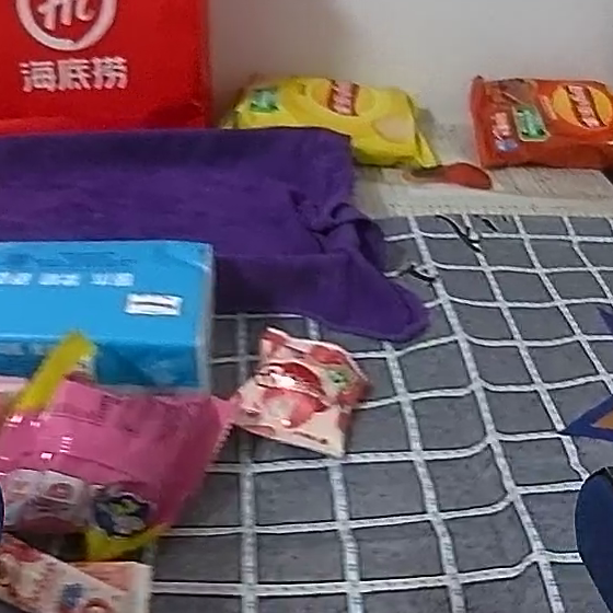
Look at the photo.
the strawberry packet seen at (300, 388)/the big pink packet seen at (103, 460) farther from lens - the strawberry packet
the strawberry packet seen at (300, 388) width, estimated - 2.2 inches
